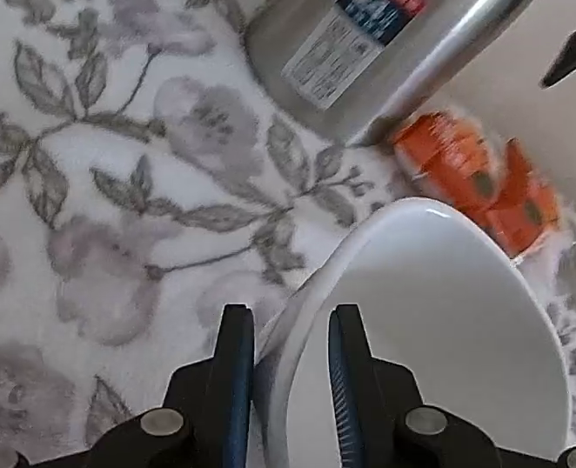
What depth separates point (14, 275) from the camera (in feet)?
0.656

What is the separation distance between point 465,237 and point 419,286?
0.023 meters

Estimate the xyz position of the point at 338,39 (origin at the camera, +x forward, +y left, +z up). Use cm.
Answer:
(27.7, -2.8, 10.5)

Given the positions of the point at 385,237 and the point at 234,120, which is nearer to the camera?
the point at 385,237

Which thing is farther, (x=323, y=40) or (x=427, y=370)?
(x=323, y=40)

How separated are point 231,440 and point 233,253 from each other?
182mm

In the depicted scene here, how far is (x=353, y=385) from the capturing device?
0.305 feet

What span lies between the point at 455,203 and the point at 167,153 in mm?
187

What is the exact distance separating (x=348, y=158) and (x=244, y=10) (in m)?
0.129

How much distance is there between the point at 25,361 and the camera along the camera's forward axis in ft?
0.619

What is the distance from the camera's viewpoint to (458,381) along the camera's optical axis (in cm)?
17.9

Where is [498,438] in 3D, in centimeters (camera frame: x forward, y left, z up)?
(16.6, -7.3, -7.2)

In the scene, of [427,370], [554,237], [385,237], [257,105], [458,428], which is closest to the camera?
[458,428]

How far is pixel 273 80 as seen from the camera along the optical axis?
317mm

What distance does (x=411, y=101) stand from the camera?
1.028 ft

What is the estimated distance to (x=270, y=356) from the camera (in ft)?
0.364

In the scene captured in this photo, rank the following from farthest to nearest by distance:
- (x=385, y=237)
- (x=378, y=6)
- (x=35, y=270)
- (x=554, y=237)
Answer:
(x=554, y=237) → (x=378, y=6) → (x=35, y=270) → (x=385, y=237)

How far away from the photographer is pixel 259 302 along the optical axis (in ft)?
0.846

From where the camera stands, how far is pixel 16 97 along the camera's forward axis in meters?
0.232

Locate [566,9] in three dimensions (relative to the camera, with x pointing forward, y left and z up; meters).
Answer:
(0.373, -0.235, 0.183)

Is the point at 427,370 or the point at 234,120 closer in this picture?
the point at 427,370

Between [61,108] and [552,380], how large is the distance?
245 mm

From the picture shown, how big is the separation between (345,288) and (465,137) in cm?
21.9
